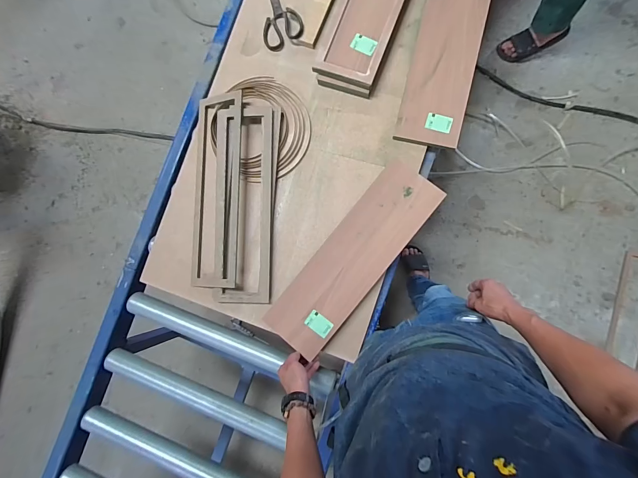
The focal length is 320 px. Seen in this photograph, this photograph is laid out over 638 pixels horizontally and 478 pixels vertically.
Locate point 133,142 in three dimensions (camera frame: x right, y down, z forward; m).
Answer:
(-0.933, -0.484, 1.597)

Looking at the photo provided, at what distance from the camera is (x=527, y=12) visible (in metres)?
1.458

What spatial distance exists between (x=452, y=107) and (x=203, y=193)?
2.222ft

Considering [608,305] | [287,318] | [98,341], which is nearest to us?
[287,318]

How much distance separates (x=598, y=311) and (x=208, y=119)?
1664 mm

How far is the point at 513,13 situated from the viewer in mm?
1462

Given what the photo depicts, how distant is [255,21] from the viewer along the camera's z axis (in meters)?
0.888

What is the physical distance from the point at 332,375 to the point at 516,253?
3.399 ft

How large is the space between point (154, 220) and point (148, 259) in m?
0.110

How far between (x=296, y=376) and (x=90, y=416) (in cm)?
66.2

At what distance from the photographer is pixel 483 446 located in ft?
0.880

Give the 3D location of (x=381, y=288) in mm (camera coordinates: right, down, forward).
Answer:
(156, 123, 795)

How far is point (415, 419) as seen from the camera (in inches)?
12.65

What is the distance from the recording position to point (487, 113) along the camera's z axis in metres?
1.436

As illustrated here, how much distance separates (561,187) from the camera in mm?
1360

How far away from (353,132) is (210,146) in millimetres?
383

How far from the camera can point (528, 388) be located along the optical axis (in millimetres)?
384

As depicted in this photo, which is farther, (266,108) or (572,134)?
(572,134)

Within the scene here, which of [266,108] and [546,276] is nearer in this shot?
[266,108]

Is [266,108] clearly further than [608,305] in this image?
No

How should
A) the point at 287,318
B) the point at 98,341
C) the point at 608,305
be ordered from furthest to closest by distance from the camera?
the point at 608,305, the point at 98,341, the point at 287,318

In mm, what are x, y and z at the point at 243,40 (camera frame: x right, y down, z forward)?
(-209, -551, 885)

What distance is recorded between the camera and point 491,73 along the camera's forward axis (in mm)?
1444
